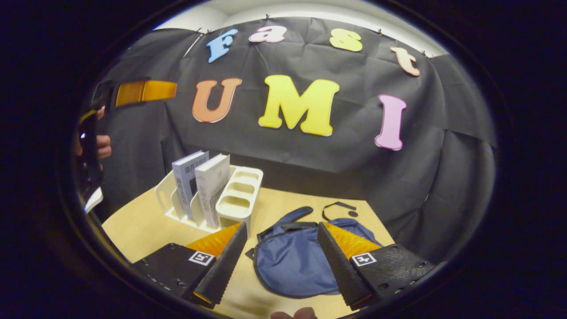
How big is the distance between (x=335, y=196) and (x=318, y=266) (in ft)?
1.715

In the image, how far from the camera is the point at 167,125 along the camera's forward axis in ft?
2.556

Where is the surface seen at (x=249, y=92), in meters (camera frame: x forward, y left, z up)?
(0.641, 0.162, 0.478)

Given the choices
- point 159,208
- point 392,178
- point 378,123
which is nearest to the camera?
point 159,208

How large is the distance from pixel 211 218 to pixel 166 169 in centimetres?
89.8

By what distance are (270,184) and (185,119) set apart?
74.5 centimetres

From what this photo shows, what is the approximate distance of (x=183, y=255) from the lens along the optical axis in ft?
0.200

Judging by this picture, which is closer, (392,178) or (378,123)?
(378,123)

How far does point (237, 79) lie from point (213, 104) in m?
0.217

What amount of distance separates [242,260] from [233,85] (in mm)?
904

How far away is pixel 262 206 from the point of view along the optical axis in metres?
0.665

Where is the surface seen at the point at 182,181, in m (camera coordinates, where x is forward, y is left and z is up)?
(0.378, 0.304, -0.028)

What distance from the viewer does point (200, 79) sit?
63.0 centimetres

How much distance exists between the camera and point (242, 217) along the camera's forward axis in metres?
0.368

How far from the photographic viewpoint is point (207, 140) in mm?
773

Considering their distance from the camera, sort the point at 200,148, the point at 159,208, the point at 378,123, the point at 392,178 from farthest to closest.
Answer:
1. the point at 200,148
2. the point at 392,178
3. the point at 378,123
4. the point at 159,208

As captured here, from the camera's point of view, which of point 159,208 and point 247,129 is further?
point 247,129

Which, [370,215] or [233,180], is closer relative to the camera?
[233,180]

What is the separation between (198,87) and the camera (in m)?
0.654

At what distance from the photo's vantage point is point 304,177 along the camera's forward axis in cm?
75.0

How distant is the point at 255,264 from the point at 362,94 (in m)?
0.896

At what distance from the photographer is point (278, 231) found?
46.0cm

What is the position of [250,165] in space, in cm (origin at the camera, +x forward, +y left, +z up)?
(78.0, 16.1, 4.9)
